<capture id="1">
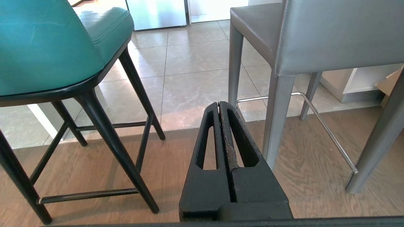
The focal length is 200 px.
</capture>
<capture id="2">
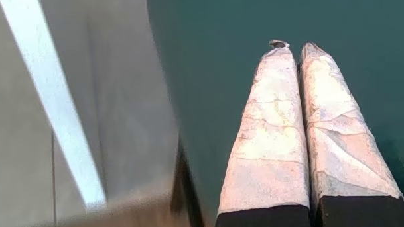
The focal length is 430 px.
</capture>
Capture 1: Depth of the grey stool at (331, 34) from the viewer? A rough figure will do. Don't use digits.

fifteen inches

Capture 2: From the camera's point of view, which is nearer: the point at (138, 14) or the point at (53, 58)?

the point at (53, 58)

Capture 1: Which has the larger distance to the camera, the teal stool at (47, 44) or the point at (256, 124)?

the point at (256, 124)

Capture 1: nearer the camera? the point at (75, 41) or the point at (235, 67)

the point at (75, 41)

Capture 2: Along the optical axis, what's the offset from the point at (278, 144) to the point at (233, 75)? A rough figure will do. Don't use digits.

ten inches

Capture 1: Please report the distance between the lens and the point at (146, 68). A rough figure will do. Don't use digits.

sixty-six inches

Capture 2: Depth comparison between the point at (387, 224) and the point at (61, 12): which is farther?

the point at (61, 12)

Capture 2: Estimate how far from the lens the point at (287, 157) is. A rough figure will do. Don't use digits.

three inches

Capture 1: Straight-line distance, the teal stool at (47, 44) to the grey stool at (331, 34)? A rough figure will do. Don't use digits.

twenty inches

